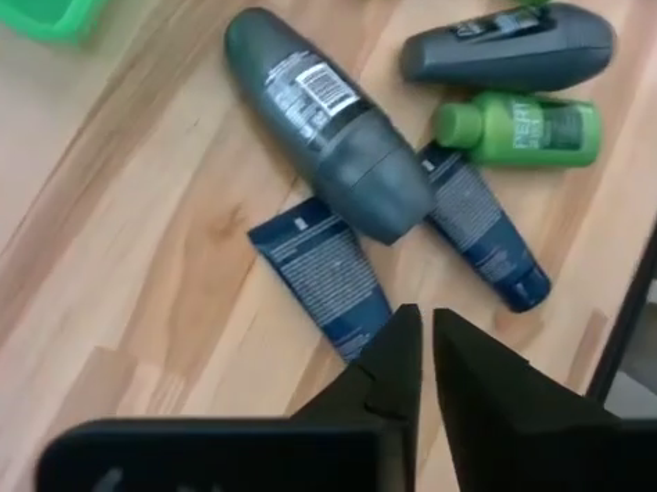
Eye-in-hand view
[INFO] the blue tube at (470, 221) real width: 0.033m
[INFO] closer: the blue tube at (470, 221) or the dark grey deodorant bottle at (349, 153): The dark grey deodorant bottle
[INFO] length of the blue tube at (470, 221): 0.101m
